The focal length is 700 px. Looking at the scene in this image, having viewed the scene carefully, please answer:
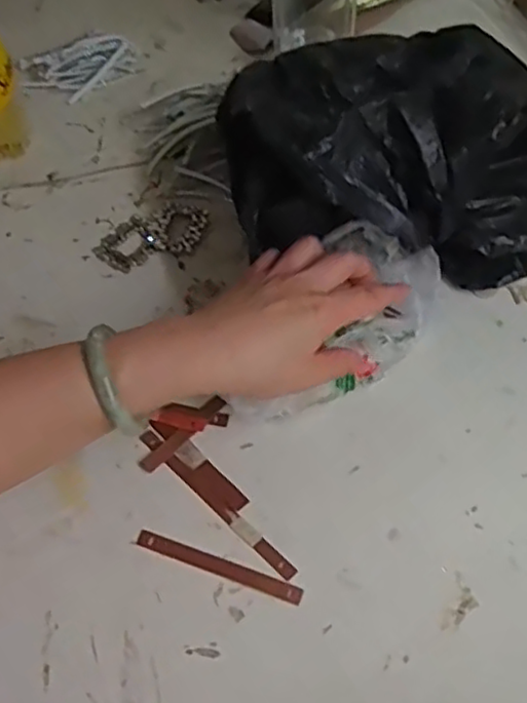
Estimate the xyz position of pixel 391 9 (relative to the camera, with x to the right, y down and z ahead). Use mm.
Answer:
(137, -368, 757)

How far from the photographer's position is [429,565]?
0.442m

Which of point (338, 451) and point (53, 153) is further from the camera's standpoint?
point (53, 153)

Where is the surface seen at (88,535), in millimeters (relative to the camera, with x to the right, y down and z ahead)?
(-114, 120, 453)

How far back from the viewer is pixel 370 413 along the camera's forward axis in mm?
493

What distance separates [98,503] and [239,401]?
0.382 feet

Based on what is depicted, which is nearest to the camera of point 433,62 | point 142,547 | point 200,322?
point 200,322

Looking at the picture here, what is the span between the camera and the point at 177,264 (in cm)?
57.9

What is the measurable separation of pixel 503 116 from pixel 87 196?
1.157ft

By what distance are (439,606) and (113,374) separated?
24.0 centimetres

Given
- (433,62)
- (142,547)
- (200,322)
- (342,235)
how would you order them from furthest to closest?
(433,62) > (342,235) > (142,547) > (200,322)

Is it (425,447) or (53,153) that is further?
(53,153)

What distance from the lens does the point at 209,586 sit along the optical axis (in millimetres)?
433

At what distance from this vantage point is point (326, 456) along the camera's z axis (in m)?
0.480

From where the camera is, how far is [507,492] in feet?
1.531

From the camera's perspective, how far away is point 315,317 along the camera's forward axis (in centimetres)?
41.5

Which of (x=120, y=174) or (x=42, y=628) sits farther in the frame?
(x=120, y=174)

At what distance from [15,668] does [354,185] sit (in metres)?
0.366

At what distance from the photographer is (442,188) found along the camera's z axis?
484 millimetres

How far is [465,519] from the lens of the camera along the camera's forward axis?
1.502 ft

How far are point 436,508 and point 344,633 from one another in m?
0.100

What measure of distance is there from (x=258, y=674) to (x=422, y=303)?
258mm

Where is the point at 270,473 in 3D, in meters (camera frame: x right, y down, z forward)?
(0.004, 0.082, 0.475)
